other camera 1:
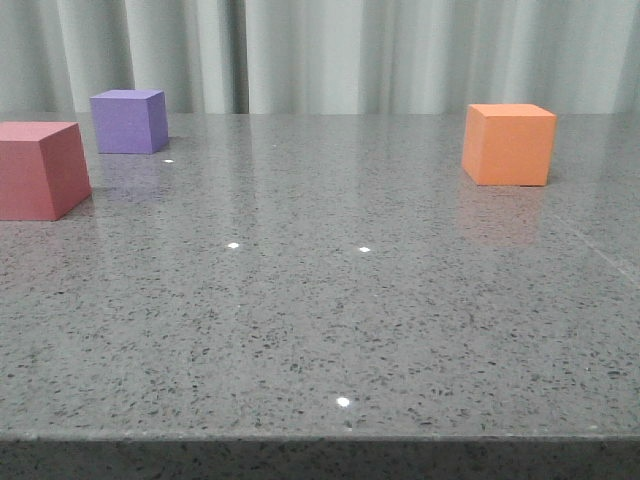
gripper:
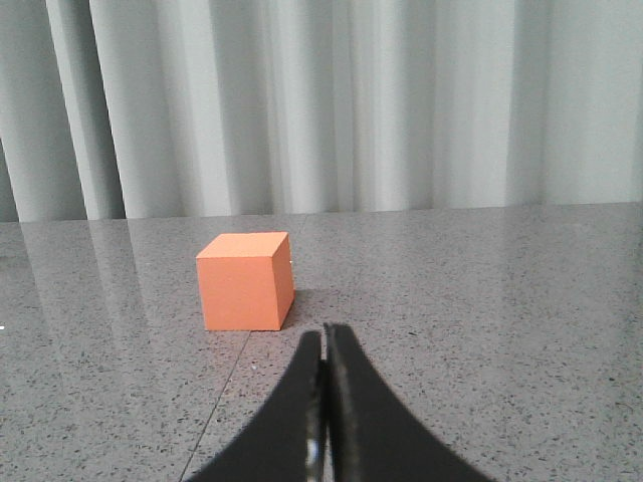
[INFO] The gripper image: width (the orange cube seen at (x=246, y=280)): 8.2 centimetres
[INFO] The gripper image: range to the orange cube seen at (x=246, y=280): 37.9 centimetres
